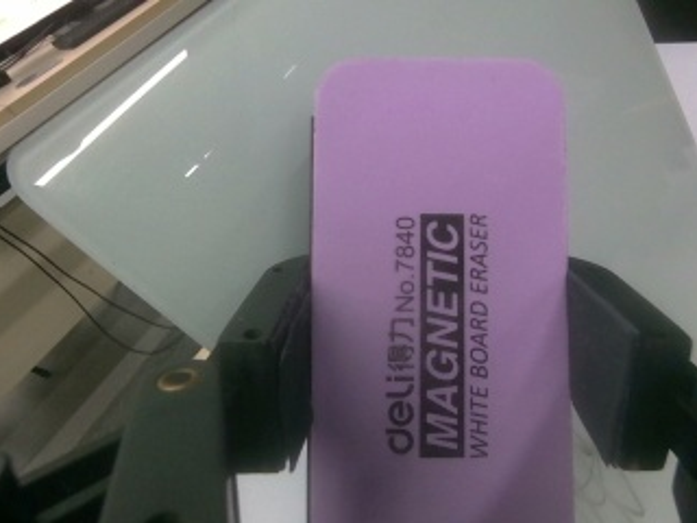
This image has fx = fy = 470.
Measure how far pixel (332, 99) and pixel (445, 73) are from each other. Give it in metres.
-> 0.020 m.
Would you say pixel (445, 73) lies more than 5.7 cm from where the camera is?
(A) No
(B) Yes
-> B
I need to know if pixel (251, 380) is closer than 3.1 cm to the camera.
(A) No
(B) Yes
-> A
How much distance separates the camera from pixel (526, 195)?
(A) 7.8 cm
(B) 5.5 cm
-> A
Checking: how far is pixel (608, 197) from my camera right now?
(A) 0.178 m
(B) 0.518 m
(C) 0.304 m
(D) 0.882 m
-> A
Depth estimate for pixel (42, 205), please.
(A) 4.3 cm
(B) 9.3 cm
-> B
